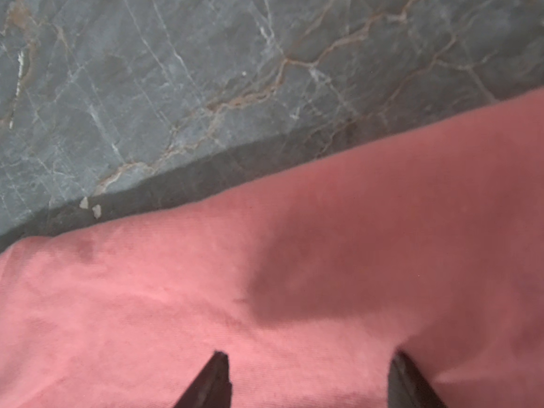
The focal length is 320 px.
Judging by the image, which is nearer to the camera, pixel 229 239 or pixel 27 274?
pixel 229 239

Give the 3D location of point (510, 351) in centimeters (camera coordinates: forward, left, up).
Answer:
(7.8, -6.3, -3.7)

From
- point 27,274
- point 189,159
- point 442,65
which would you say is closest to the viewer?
point 442,65

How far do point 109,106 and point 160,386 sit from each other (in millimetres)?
105

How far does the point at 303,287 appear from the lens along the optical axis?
0.10 m

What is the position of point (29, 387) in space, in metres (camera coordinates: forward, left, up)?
(0.175, 0.117, -0.083)

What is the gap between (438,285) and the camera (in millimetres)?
82

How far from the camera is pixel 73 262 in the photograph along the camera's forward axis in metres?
0.14

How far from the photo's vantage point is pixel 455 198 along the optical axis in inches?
3.02

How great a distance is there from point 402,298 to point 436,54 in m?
0.06

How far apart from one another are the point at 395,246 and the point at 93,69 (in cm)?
12.2

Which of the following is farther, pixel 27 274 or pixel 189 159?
pixel 27 274

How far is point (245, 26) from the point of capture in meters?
0.09

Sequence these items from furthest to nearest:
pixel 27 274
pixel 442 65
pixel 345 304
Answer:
pixel 27 274
pixel 345 304
pixel 442 65

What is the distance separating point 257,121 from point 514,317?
0.09 m

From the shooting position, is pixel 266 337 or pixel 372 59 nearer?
pixel 372 59

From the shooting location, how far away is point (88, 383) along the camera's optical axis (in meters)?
0.16

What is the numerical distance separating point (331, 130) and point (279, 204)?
0.03 meters

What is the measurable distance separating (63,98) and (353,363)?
0.465 ft

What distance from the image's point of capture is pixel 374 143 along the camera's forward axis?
0.08m

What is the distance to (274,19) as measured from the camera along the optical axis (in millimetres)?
89

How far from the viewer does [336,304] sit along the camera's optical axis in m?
0.10

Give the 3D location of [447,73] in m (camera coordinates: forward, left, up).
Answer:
(0.072, -0.044, 0.031)
